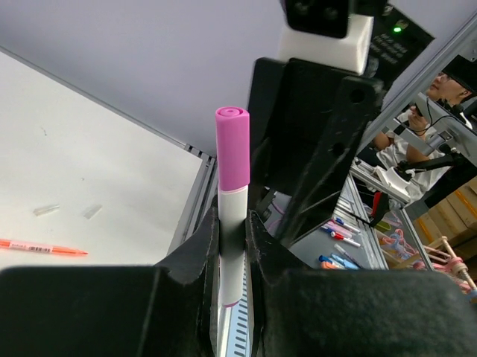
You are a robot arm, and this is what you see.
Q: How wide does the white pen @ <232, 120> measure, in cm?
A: 1.2 centimeters
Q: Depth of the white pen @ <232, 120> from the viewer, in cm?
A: 9.9 centimeters
